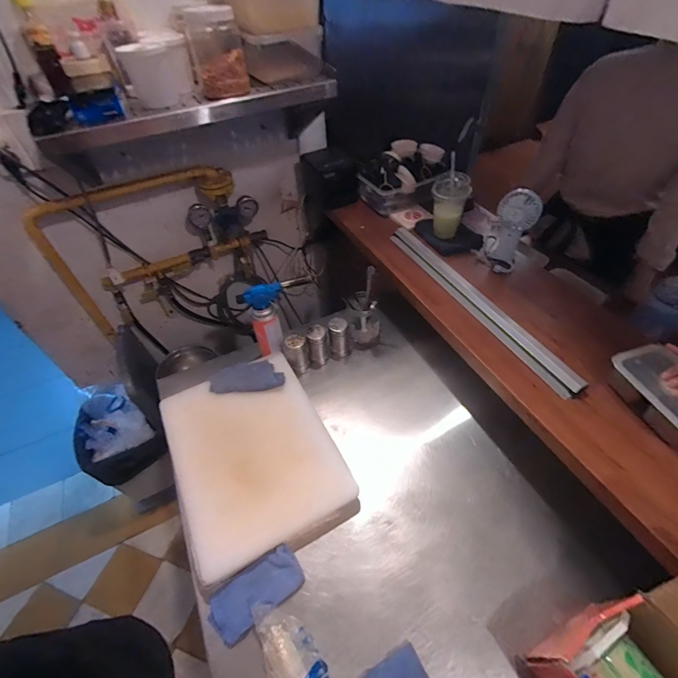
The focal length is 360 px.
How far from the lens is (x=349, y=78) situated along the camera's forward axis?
1335 mm

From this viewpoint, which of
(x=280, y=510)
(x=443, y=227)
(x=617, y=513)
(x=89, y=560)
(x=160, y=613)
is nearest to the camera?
(x=617, y=513)

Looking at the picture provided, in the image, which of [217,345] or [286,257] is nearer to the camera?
[286,257]

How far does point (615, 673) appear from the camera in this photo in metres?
0.447

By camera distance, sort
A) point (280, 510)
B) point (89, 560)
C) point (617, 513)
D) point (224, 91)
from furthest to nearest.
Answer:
1. point (89, 560)
2. point (224, 91)
3. point (280, 510)
4. point (617, 513)

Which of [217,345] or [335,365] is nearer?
[335,365]

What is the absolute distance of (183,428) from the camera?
772mm

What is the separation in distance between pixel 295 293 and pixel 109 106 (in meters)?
0.907

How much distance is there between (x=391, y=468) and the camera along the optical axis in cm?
75.0

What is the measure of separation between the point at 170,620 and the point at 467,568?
1.157 meters

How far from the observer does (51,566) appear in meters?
1.370

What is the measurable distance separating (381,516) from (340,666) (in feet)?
0.739

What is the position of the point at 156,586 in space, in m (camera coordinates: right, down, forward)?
(-0.666, 0.902, 1.312)

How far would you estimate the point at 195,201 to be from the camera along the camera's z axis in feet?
3.466

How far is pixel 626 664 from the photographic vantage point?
451 mm

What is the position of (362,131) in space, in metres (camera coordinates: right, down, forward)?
(0.099, -0.865, 1.499)

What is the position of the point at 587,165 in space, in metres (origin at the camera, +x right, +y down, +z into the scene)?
(0.795, -0.557, 1.153)

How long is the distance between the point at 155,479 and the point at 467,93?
2070 mm

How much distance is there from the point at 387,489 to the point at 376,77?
1.463 m

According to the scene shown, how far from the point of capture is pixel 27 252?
1018 mm

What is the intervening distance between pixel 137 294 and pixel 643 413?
4.399 ft

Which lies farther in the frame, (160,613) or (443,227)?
(160,613)

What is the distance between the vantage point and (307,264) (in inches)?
54.98
